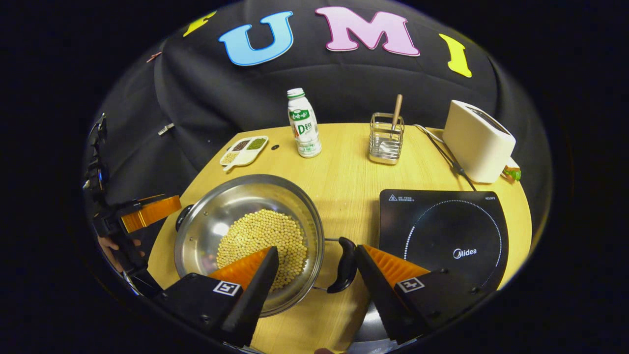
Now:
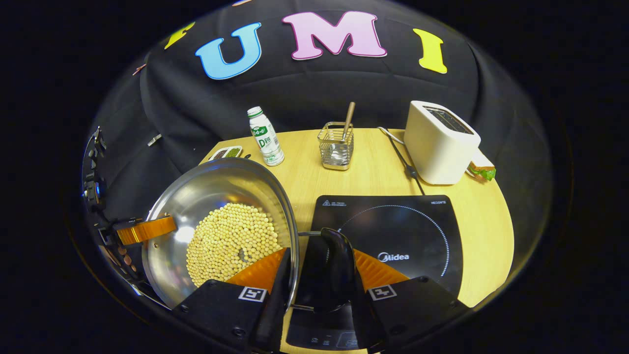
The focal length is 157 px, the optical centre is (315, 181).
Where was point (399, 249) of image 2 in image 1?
[466, 244]
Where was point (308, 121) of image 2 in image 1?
[341, 115]
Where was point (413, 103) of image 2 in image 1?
[454, 102]
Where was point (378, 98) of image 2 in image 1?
[412, 96]
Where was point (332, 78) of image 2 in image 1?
[368, 72]
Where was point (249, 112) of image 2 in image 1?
[290, 92]
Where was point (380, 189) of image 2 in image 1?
[432, 185]
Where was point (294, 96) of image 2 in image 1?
[327, 88]
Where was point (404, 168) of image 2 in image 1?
[449, 165]
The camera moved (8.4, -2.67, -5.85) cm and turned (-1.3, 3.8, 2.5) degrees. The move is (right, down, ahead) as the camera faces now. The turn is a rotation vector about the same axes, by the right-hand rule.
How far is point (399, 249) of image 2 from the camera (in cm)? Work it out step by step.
In image 1: (466, 244)
Lens distortion: too large to triangulate
Depth by eye: about 19.4 cm
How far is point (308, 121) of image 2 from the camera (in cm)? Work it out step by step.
In image 1: (341, 115)
Lens distortion: too large to triangulate
Depth by eye: about 68.2 cm
